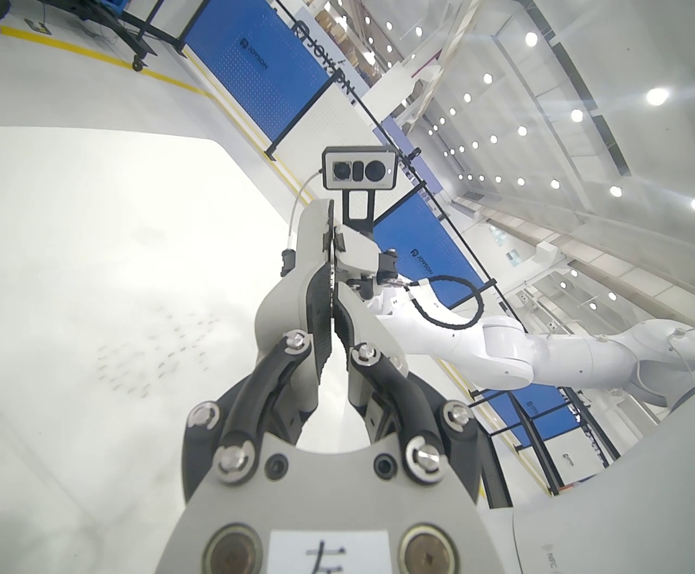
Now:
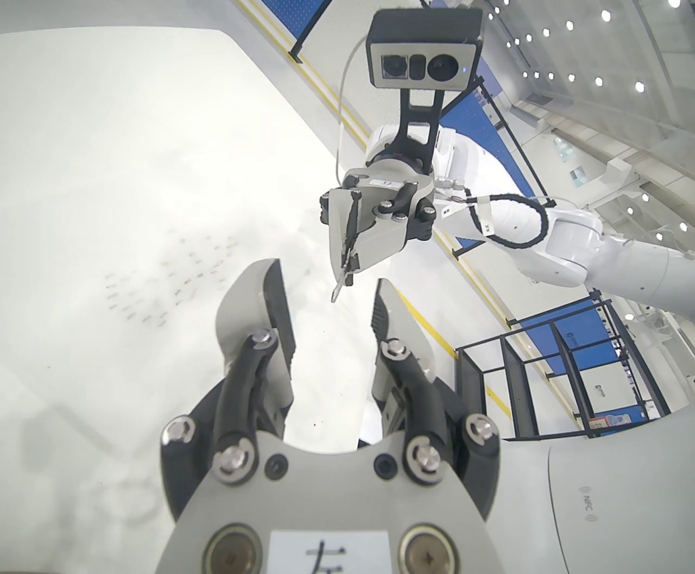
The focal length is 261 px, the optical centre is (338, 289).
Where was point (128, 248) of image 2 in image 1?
[121, 322]
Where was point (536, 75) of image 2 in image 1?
[469, 177]
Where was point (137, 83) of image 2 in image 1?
[142, 181]
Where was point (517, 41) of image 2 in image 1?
[452, 151]
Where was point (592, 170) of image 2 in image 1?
[525, 252]
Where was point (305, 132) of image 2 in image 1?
[280, 223]
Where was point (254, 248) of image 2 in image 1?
[232, 323]
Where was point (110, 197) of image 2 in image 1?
[111, 276]
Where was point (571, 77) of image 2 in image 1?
[498, 178]
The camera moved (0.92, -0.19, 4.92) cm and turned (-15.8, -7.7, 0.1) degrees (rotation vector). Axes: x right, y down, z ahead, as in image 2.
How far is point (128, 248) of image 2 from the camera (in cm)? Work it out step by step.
Match in image 1: (121, 322)
Lens distortion: too large to triangulate
Depth ≈ 22.6 cm
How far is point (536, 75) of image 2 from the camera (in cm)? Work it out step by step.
Match in image 1: (469, 177)
Lens distortion: too large to triangulate
Depth ≈ 455.4 cm
